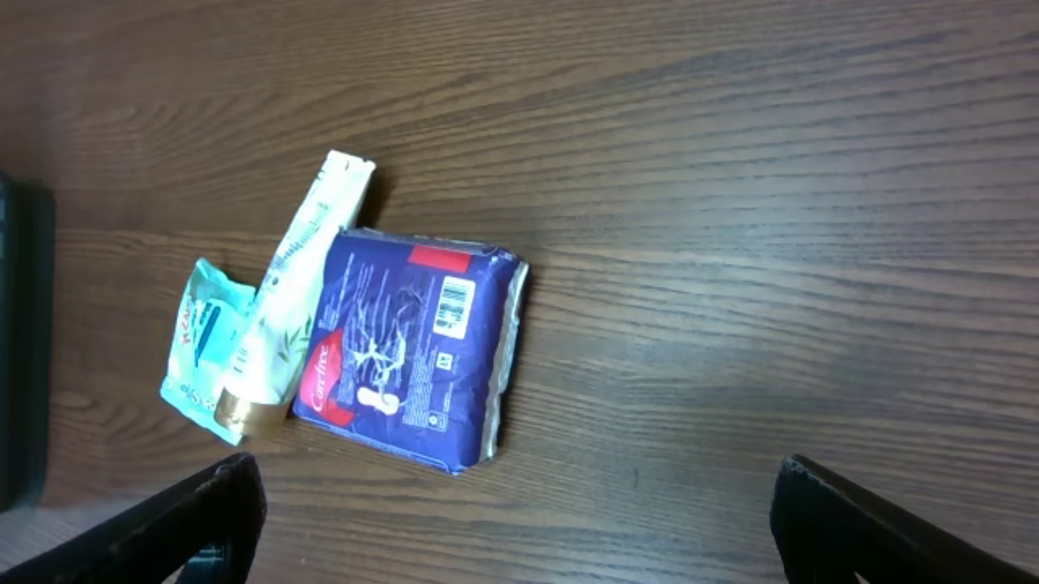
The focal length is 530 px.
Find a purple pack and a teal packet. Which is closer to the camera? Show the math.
Purple pack: pixel (416, 322), depth ≈ 30.0 cm
Teal packet: pixel (218, 299), depth ≈ 40.4 cm
Depths: 30.0 < 40.4
Closer: purple pack
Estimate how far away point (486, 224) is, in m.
0.356
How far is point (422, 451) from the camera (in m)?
0.297
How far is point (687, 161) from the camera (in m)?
0.310
